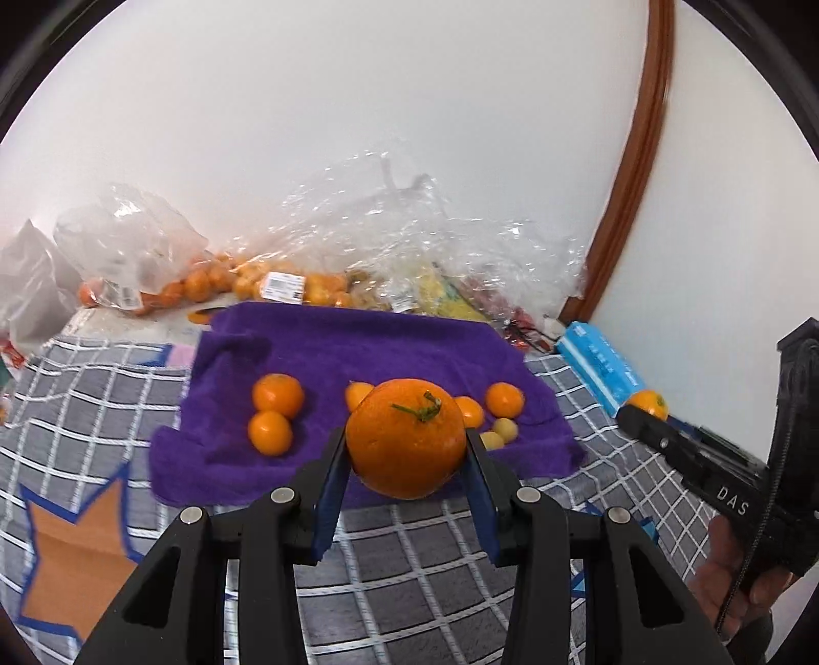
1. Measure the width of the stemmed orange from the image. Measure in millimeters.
40mm.
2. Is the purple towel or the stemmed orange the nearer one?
The stemmed orange.
